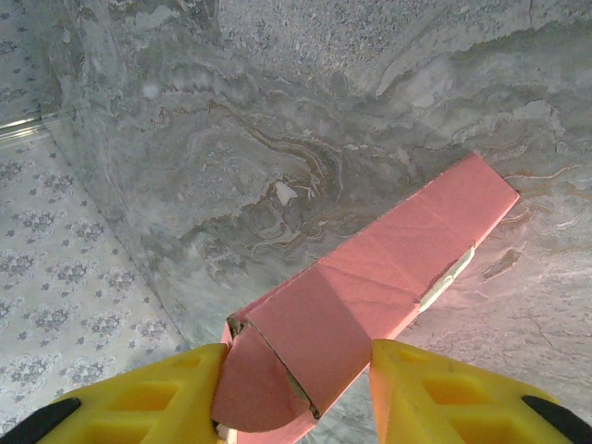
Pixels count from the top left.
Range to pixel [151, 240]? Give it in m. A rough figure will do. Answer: The depth is 0.55 m.
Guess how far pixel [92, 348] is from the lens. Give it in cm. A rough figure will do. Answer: The camera is 65 cm from pixel [92, 348].
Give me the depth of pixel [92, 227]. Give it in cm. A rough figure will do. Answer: Roughly 72 cm.
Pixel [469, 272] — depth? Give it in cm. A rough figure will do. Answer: I'd say 19 cm.
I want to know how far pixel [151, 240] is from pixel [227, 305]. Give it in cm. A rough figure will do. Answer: It's about 18 cm.
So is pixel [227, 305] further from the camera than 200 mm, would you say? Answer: yes
